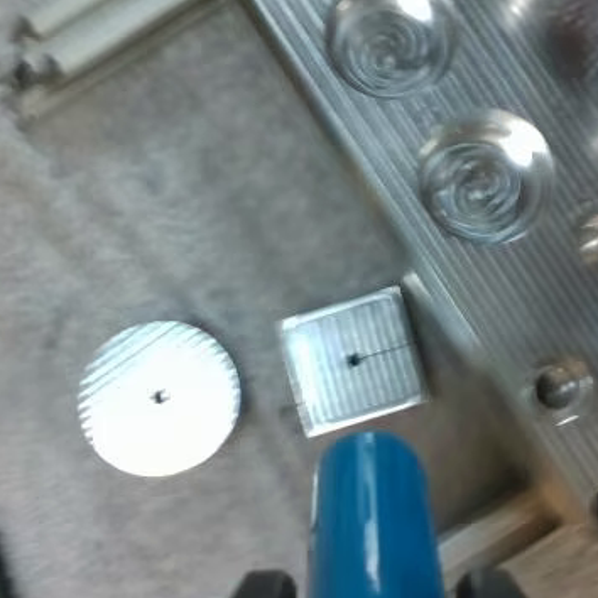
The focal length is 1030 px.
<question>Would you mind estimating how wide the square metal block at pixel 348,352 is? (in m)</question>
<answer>0.04 m</answer>
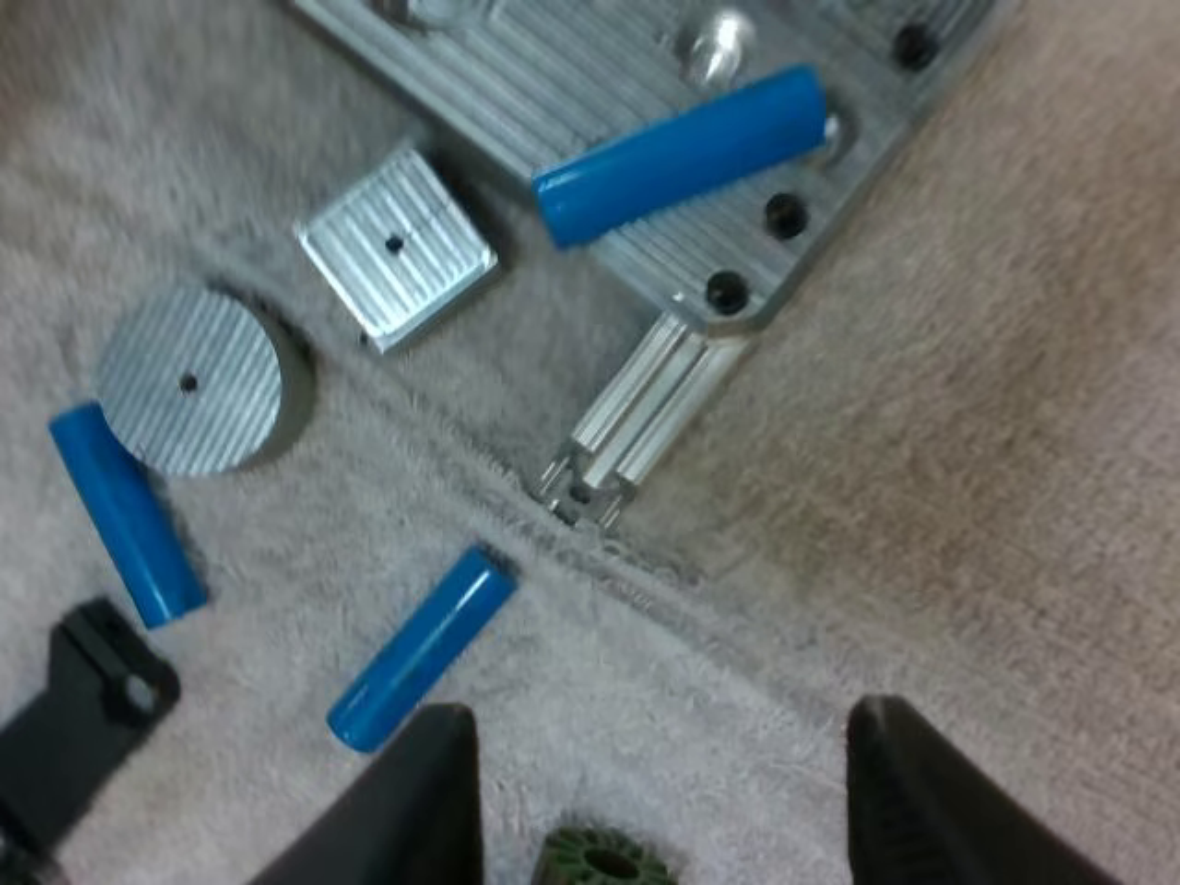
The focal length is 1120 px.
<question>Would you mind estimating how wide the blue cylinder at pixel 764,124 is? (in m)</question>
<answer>0.02 m</answer>
